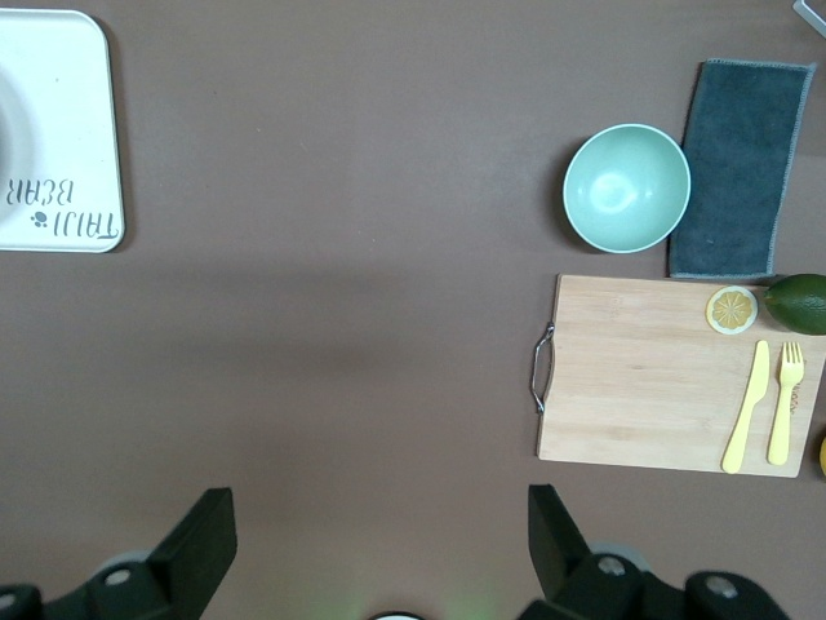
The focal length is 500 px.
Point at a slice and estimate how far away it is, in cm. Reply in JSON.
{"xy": [732, 306], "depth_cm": 58.1}
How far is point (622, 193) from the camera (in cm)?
56.1
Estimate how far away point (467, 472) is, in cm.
64.6
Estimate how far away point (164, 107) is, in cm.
56.7
